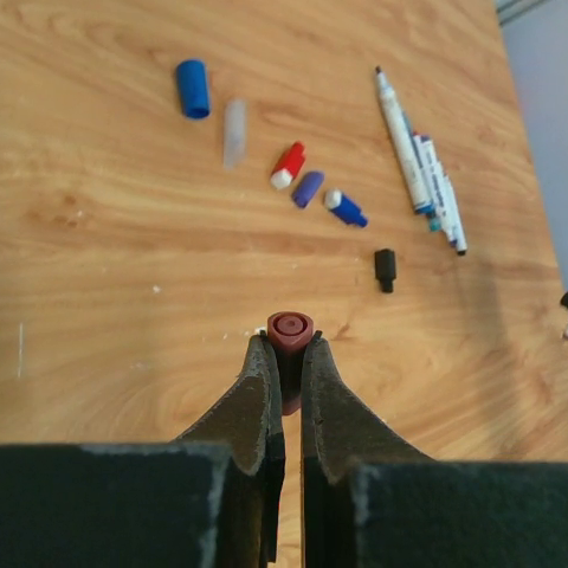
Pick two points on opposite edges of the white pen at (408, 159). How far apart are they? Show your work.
Real span ≈ 13.7 cm
Edges: (379, 68), (425, 213)
Apparent span = √((425 - 379)² + (213 - 68)²) = 152 px
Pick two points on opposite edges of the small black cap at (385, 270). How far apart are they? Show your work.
Real span ≈ 3.4 cm
Edges: (384, 249), (387, 292)
Apparent span = √((387 - 384)² + (292 - 249)²) = 43 px
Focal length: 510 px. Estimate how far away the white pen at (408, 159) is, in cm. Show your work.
Distance = focal length · real span / apparent span = 510 · 13.7 / 152 = 46.0 cm
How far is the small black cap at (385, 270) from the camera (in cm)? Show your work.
Distance = focal length · real span / apparent span = 510 · 3.4 / 43 = 40.3 cm
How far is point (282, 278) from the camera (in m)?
0.33
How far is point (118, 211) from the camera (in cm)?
25.5
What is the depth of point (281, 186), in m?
0.34
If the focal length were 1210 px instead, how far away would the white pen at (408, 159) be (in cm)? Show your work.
Distance = focal length · real span / apparent span = 1210 · 13.7 / 152 = 109.1 cm
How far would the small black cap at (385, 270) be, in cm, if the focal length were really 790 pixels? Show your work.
Distance = focal length · real span / apparent span = 790 · 3.4 / 43 = 62.5 cm
